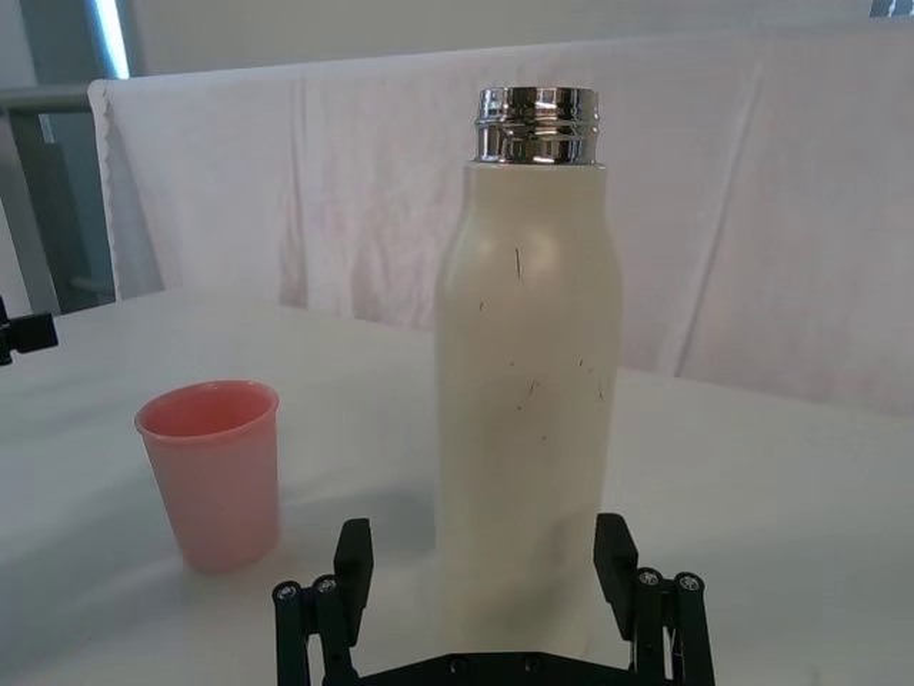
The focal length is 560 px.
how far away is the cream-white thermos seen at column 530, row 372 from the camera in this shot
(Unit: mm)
Somewhere near 177 mm.
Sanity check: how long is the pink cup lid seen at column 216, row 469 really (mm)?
Roughly 100 mm.
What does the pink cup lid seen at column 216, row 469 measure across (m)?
Probably around 0.057 m.
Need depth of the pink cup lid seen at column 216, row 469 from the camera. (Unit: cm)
It's about 26.4 cm away.
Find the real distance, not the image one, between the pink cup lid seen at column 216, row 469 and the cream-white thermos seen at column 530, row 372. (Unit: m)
Somewhere around 0.170 m.
